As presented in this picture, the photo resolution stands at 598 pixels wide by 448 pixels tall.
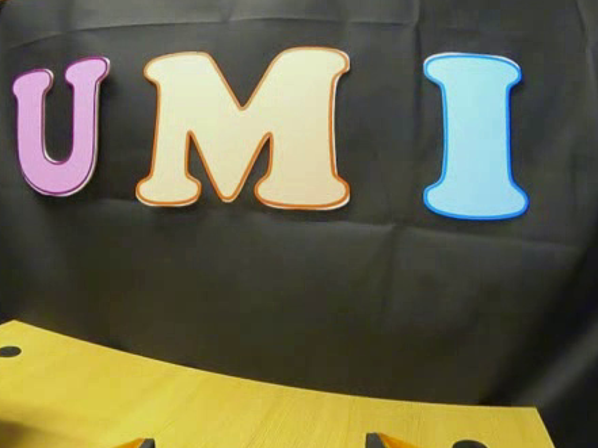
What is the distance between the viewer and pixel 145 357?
71.4 cm

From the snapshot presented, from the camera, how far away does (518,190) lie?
0.589 metres

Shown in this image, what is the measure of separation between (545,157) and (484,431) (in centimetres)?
47.6

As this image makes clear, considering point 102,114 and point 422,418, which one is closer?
point 422,418

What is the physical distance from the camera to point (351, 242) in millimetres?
644

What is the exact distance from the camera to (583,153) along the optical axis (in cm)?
57.0

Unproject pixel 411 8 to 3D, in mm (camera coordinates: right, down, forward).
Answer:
(192, -406, 620)

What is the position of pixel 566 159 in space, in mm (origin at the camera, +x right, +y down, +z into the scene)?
(417, -120, 576)

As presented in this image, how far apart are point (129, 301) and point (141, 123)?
362 mm

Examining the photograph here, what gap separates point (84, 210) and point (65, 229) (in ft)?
0.212

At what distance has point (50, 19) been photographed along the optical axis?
2.369 ft

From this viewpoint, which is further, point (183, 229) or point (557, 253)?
point (183, 229)

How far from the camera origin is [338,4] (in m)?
0.643

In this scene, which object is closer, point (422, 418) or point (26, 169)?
point (422, 418)

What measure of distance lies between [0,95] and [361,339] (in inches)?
36.50

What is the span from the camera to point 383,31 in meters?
0.631

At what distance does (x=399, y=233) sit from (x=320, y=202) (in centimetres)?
12.9

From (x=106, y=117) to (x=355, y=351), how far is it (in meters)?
0.635

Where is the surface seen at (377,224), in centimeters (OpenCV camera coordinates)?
(11.7, -0.1, 63.5)

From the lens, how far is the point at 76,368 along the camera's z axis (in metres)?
0.632

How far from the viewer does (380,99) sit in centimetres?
63.3
